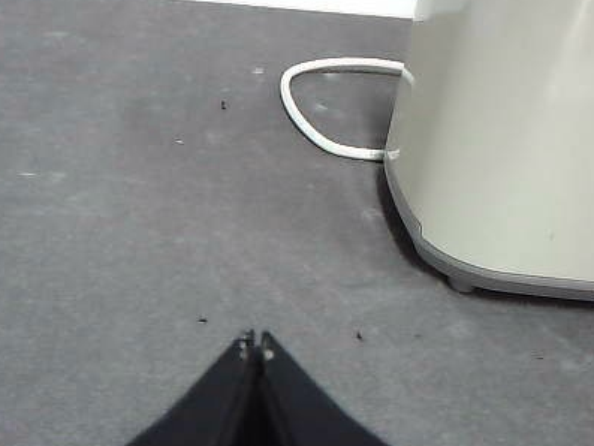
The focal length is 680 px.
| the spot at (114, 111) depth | 0.499 m. |
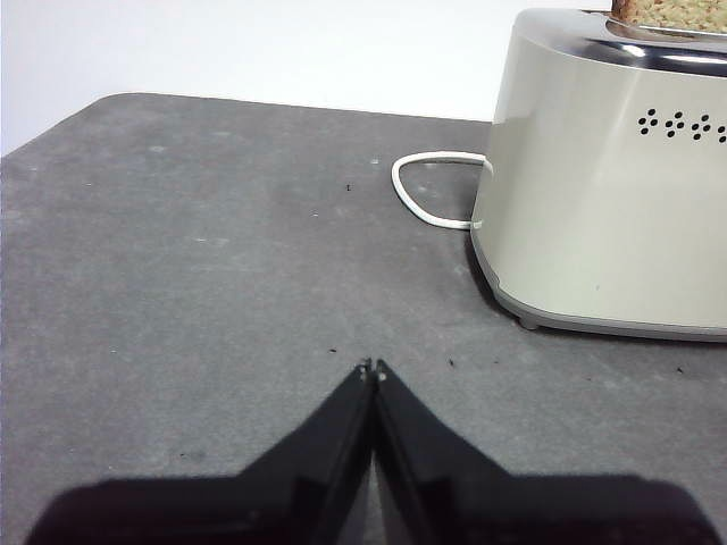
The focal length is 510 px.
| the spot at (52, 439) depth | 0.254 m. |
